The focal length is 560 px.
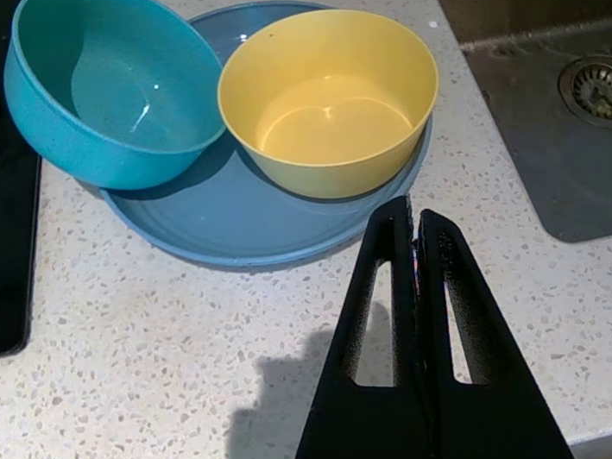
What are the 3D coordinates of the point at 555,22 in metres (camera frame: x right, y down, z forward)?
(0.288, -0.239, 0.630)

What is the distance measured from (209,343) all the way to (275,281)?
47 mm

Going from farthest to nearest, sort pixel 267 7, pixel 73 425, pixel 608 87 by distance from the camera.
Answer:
pixel 608 87 → pixel 267 7 → pixel 73 425

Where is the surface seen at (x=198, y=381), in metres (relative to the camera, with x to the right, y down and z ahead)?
(-0.053, 0.076, 0.284)

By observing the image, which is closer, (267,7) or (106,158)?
(106,158)

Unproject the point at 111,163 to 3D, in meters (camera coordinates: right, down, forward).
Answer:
(-0.094, -0.032, 0.284)

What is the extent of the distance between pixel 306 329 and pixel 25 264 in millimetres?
162

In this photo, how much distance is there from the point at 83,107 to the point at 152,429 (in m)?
0.175

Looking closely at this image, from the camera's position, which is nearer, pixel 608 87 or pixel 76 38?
pixel 76 38

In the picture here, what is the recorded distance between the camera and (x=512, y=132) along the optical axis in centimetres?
56.8

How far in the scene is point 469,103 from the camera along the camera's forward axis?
14.11 inches

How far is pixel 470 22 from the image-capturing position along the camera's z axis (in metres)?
0.618

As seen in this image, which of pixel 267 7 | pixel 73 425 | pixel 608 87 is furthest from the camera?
pixel 608 87

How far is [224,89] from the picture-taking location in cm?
31.2

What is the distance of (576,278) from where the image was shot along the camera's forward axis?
293mm

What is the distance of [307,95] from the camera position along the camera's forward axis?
35.3 cm

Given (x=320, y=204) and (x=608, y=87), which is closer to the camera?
(x=320, y=204)

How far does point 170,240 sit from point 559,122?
43.9cm

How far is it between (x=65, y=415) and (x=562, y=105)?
0.537 m

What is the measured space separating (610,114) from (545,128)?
75 mm

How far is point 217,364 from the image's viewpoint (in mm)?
287

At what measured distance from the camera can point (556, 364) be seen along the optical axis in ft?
0.891

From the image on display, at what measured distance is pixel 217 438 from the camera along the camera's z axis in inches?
10.58
